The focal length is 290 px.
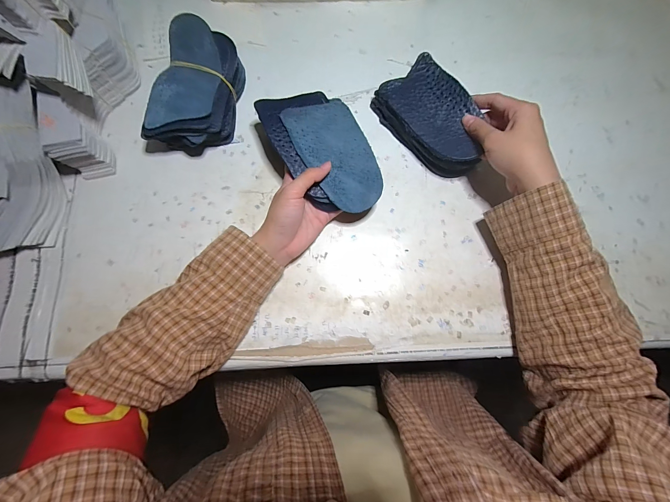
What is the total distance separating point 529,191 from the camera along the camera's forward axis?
274 millimetres

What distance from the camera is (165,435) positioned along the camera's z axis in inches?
32.83

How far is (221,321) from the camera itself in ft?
0.933

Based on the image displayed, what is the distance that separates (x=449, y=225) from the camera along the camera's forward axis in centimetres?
35.3

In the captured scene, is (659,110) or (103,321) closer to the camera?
(103,321)

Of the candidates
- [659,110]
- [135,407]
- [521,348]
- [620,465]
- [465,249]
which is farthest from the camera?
[659,110]

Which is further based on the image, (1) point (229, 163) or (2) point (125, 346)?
(1) point (229, 163)

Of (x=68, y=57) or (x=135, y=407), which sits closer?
(x=135, y=407)

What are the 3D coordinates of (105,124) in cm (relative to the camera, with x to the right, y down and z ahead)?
(-30.8, -17.0, 38.3)

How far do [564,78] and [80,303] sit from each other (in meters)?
0.703

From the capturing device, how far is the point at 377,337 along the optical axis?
1.060ft

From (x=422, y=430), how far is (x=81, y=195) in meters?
0.475

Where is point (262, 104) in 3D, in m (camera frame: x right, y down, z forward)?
(-0.084, -0.171, 0.333)

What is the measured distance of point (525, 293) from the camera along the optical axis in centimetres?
29.3

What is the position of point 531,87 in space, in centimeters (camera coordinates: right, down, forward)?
(27.8, -23.2, 40.5)

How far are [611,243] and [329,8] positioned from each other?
506 millimetres

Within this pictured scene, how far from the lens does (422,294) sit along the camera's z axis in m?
0.333

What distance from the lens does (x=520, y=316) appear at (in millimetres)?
301

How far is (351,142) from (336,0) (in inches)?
11.40

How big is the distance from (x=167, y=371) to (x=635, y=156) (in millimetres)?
602

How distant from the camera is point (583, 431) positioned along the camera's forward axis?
0.761 feet

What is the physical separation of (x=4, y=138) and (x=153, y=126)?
15.2cm

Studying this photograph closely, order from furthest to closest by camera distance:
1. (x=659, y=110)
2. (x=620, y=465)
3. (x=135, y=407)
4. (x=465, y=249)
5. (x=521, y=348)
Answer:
(x=659, y=110)
(x=465, y=249)
(x=521, y=348)
(x=135, y=407)
(x=620, y=465)
